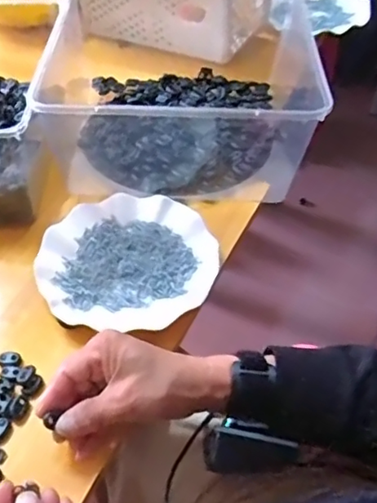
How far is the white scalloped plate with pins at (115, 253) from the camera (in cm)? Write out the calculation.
Edges: (33, 263), (220, 261)
Physical span: about 19.9 cm
Apparent span = sqrt((220 - 33)^2 + (263 - 261)^2) = 187 px
Focal length: about 570 px
Depth = focal length * physical span / apparent span = 570 * 19.9 / 187 = 60.7 cm
